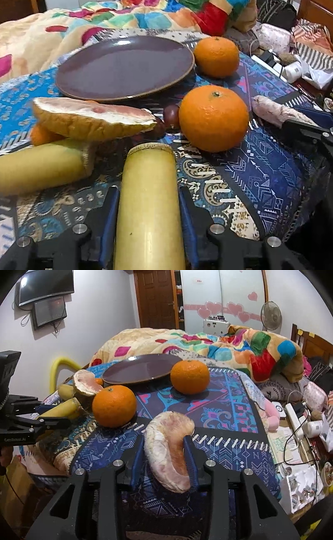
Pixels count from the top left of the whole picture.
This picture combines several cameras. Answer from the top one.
> Estimate the camera's range to the brown plate near (125, 66). In centimetres, please.
25.8 cm
> Can you tell how far the pomelo wedge near (92, 122) is from the camera? In centimetres, please.
12.5 cm
> What's the distance from my viewpoint to the worktop near (268, 173)? In centimetres, please.
15.3 cm
> Find the distance between the dark small fruit near (171, 115) and the camera. In centimetres, please.
18.1 cm
> Say which is nearer to the lens: the spot at pixel (269, 92) or the spot at pixel (252, 246).
the spot at pixel (252, 246)
> How far apart are the worktop near (268, 173) and the dark small fruit near (171, 115) in real space, point to point? In centimetres, please.
10.4 cm
> Which of these two is further from the camera: the spot at pixel (62, 141), the spot at pixel (53, 244)?
the spot at pixel (62, 141)
> The spot at pixel (229, 184) is how far from the camera? In centimetres, please.
14.7 cm
